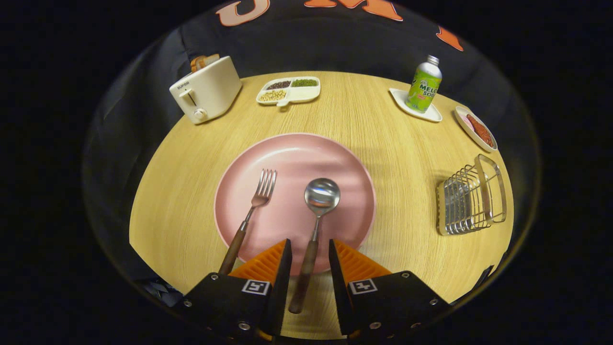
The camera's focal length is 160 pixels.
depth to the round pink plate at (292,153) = 242 millimeters.
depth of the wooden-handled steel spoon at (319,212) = 190 millimeters.
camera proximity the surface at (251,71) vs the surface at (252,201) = The surface at (252,201).
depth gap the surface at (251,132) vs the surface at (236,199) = 79 millimeters.
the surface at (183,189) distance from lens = 237 millimeters.
